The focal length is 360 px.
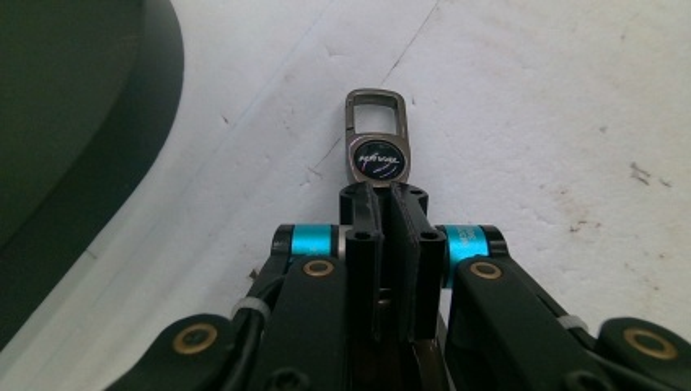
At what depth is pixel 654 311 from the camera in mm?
123

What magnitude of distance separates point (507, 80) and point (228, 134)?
0.11 m

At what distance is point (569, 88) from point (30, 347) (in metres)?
0.21

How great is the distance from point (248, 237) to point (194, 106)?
53mm

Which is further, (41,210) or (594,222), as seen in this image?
(594,222)

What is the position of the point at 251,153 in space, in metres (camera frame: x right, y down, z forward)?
(-0.034, -0.015, 0.128)

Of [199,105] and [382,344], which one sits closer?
[382,344]

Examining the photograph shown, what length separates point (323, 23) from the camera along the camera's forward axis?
140mm

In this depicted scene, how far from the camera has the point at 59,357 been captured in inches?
4.47

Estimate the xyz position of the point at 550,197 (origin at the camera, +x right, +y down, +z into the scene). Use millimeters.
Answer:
(75, 1, 129)

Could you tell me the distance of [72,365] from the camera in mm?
113

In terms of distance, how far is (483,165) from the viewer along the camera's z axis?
0.13 meters

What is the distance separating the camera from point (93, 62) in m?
0.13

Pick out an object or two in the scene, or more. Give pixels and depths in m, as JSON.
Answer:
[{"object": "clasp", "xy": [375, 145], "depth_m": 0.101}]

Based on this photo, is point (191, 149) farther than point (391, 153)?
Yes

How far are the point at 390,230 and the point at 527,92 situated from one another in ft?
0.29

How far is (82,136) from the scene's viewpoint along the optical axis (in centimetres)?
12.7

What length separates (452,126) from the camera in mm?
133
